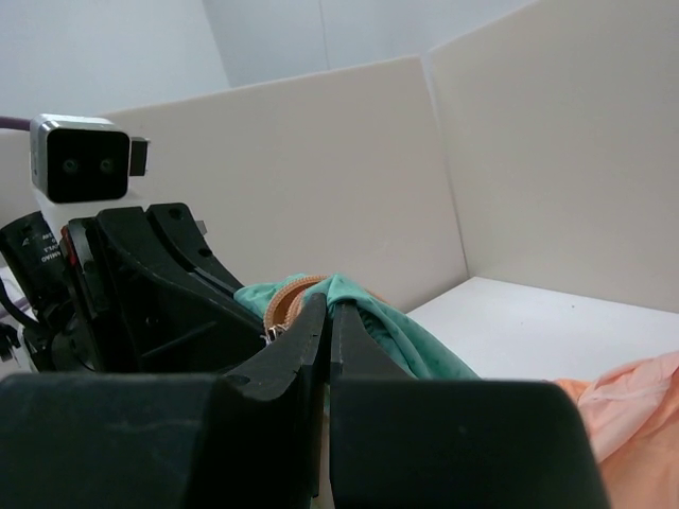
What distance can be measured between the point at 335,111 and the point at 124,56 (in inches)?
43.61

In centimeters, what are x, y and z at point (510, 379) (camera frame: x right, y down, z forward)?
(24.6, 19.4, 63.0)

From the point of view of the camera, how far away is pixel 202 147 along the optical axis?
0.71 meters

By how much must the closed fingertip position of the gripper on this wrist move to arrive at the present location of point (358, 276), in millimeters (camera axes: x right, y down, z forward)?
(26, 34, 751)

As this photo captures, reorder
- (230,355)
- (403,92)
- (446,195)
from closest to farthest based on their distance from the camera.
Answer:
(230,355)
(403,92)
(446,195)

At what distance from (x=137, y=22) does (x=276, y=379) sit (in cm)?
182.8

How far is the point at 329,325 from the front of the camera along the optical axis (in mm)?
115

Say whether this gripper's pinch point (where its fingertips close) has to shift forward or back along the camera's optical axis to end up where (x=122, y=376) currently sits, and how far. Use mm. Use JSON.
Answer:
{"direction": "back", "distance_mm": 115}

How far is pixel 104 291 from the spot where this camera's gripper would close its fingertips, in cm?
12.9

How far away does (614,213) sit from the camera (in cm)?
69.7

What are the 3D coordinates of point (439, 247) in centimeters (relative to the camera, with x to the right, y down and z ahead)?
(22.1, -1.0, 101.5)

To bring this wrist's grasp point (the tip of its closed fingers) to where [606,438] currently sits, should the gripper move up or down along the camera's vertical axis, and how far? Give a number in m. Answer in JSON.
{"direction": "down", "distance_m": 0.185}

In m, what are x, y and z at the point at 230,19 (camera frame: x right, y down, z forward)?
(-0.460, -0.904, 1.608)

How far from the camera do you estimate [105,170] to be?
0.23 meters

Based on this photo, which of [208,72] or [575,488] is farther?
[208,72]

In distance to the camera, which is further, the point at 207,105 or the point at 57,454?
the point at 207,105

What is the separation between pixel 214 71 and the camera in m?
1.66

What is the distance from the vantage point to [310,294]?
0.508 ft

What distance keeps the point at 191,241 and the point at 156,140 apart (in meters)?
0.53

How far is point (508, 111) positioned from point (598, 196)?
231 millimetres

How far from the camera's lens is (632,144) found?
63.5 centimetres

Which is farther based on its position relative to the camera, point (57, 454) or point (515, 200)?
point (515, 200)

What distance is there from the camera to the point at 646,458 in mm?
429

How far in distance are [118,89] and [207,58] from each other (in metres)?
0.36

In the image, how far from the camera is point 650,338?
0.63m

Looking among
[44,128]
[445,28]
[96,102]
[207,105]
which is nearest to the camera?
[44,128]

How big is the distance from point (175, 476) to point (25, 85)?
5.853 ft
